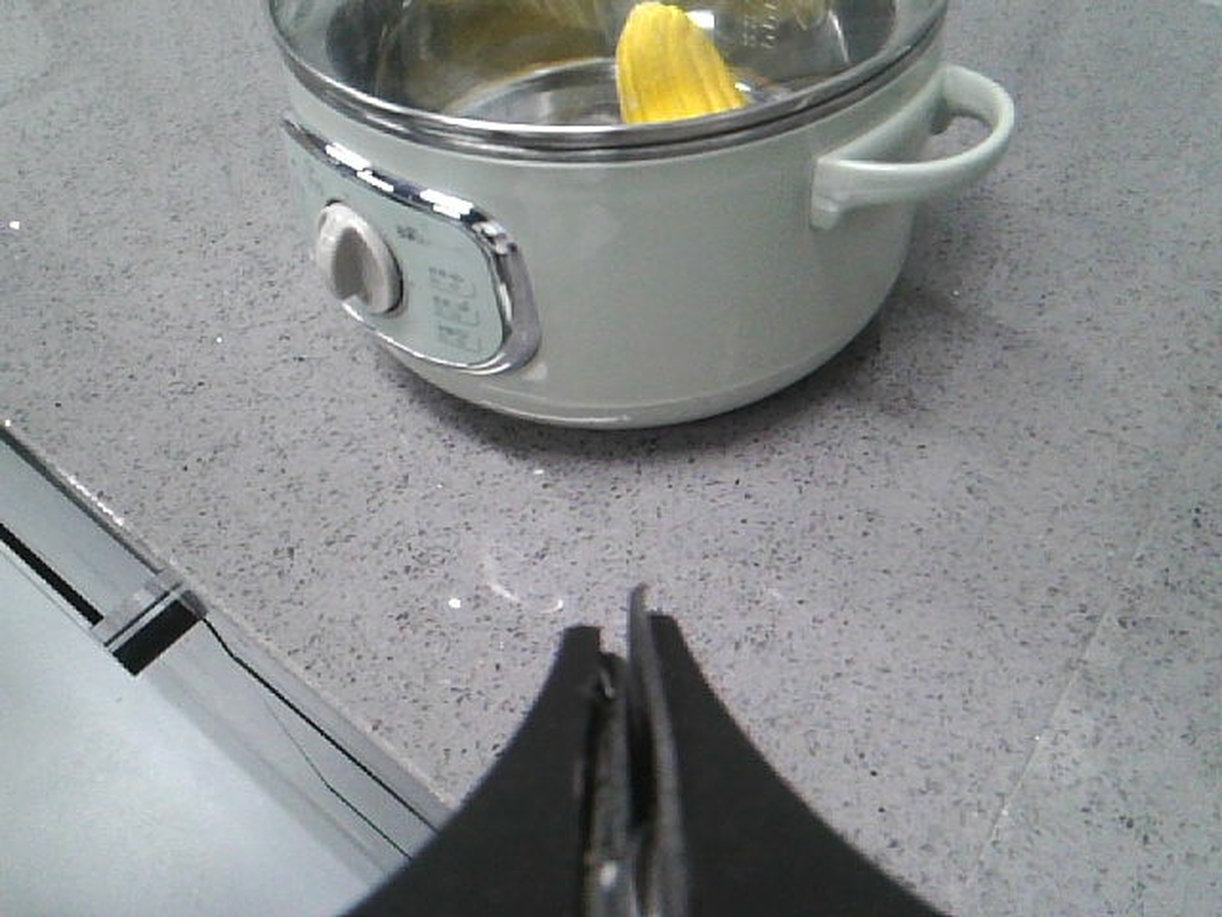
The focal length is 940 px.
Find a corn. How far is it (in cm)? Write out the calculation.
Location: (673, 75)
Endpoints: (616, 66), (716, 52)
Span in the image = √((716 − 616)² + (66 − 52)²) = 101 px
Real span ≈ 4.2 cm
Depth = focal length × real span ÷ span in the image = 940 × 4.2 ÷ 101 = 39.1 cm
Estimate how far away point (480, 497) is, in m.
0.357
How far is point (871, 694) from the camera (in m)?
0.300
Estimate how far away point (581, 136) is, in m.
0.263
